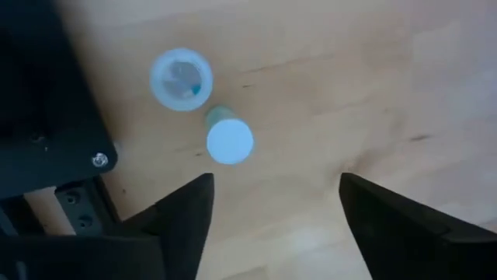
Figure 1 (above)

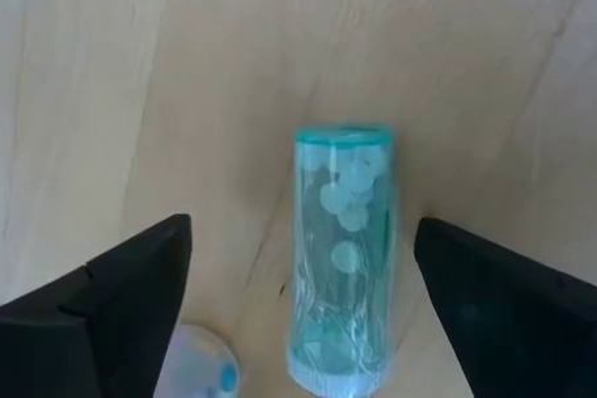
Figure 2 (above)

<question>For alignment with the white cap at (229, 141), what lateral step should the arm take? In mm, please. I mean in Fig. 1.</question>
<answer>22 millimetres left.</answer>
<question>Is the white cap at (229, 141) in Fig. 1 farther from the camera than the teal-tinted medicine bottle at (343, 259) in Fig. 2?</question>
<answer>Yes.</answer>
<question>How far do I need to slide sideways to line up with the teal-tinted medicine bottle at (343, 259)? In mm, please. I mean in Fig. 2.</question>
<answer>7 millimetres right.</answer>
